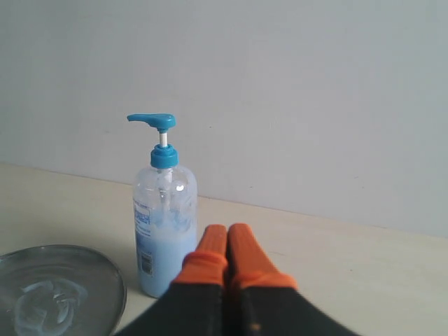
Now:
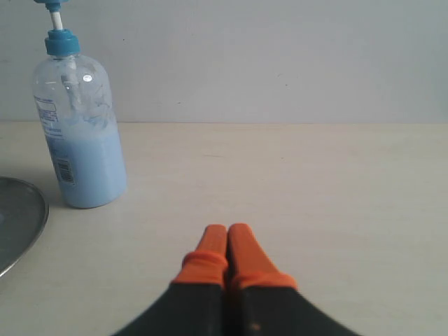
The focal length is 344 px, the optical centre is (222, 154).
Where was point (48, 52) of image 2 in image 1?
[151, 164]
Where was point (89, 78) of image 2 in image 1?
[181, 188]
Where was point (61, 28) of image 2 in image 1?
[165, 145]
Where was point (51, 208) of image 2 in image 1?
[128, 293]
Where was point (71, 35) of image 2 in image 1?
[172, 150]
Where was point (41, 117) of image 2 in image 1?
[136, 216]
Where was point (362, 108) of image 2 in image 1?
[444, 223]
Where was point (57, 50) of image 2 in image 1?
[160, 165]
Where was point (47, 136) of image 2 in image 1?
[137, 232]
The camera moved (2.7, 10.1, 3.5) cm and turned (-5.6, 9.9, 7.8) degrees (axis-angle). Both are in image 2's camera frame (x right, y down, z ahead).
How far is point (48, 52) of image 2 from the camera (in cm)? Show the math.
Same point in image 1: (151, 164)
Lens distortion: small
Corrected for the turn = (151, 164) rotated by (5.6, -9.9, -7.8) degrees = (86, 144)
Shift in y = 144 − 52 = 92 px
Pixels from centre = 144 − 154 = -10 px
Depth = (focal length × move down − pixels from centre × move ahead) / shift = (344 × 10.1 − (-10) × 3.5) / 92 = (3474.4 − (-35)) / 92 = 3509.4 / 92 = 38.1 cm
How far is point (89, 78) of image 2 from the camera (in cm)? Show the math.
Same point in image 1: (181, 188)
Lens distortion: small
Corrected for the turn = (181, 188) rotated by (5.6, -9.9, -7.8) degrees = (122, 164)
Shift in y = 164 − 78 = 86 px
Pixels from centre = 164 − 154 = 10 px
Depth = (focal length × move down − pixels from centre × move ahead) / shift = (344 × 10.1 − 10 × 3.5) / 86 = (3474.4 − 35) / 86 = 3439.4 / 86 = 40.0 cm
